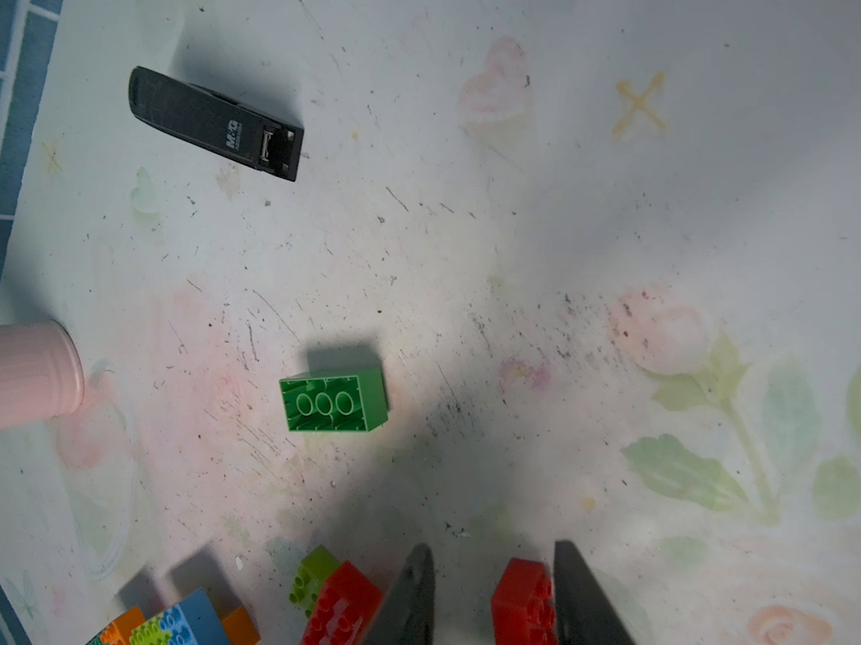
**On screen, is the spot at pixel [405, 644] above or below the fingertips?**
below

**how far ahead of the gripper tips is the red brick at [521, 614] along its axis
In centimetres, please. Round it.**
5

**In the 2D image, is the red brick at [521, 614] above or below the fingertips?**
below

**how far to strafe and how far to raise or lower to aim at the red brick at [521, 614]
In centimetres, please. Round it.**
right: 2 and down: 11

